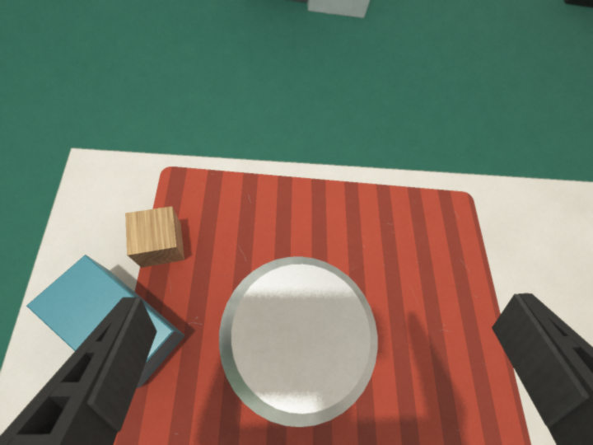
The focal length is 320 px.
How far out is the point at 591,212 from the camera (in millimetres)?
314

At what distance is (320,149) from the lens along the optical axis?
1228 mm

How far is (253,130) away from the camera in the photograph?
4.001 feet

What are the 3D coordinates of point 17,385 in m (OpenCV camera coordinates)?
(-0.171, 0.100, 0.195)

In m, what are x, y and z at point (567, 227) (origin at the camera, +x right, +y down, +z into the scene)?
(0.256, 0.005, 0.302)

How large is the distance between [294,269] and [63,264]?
0.664 ft

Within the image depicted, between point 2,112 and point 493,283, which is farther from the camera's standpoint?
point 2,112

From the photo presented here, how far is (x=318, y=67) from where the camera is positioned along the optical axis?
1.404m

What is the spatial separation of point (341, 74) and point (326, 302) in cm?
147.7

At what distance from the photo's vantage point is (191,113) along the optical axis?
47.68 inches

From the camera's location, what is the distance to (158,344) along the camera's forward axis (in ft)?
0.593

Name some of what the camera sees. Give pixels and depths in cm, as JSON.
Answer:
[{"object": "box", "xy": [91, 304], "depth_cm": 18.4}, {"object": "cube", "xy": [154, 236], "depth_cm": 21.2}, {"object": "can", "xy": [298, 341], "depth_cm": 10.1}]

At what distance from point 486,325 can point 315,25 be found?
5.302ft

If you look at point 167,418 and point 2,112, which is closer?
point 167,418

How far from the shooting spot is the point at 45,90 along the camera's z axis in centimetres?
116.1

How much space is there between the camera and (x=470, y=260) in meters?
0.273

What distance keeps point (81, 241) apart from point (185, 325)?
0.330 ft

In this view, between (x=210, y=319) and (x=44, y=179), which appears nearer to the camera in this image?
(x=210, y=319)
